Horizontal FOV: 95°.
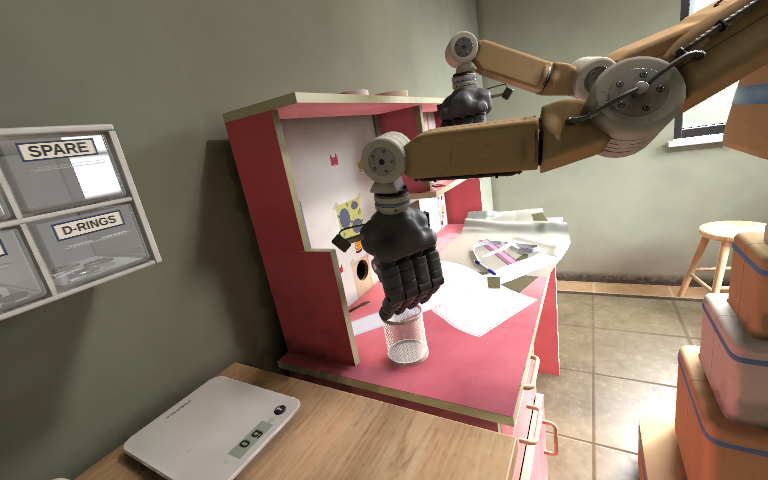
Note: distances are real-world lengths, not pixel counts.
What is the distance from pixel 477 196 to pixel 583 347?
980 millimetres

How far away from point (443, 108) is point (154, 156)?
0.658 m

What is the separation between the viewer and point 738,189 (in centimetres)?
193.9

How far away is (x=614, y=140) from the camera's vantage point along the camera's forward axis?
1.459 ft

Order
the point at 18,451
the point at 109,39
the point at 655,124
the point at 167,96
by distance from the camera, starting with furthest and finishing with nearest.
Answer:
the point at 167,96
the point at 109,39
the point at 18,451
the point at 655,124

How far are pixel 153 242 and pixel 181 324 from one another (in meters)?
0.252

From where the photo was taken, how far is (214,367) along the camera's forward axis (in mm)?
683

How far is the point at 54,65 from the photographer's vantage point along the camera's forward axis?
0.482 m

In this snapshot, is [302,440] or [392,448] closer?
[392,448]

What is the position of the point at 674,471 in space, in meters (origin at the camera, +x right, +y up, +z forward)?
(0.771, -0.615, 0.932)

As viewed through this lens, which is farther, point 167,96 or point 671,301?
point 671,301

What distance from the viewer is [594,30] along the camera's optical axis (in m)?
2.020

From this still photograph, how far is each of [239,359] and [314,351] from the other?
154mm

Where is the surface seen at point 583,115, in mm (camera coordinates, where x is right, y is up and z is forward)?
(255, 159, 448)

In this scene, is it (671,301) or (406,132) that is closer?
(406,132)

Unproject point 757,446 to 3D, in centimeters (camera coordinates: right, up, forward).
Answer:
(74.5, -41.2, 69.9)

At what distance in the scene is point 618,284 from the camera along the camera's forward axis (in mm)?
2312

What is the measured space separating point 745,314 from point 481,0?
2261 mm

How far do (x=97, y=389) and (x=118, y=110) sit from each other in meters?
0.425

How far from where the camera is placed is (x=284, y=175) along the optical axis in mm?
629

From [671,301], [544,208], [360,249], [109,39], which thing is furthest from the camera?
[544,208]

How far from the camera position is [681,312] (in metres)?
1.911

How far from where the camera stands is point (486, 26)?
7.460ft
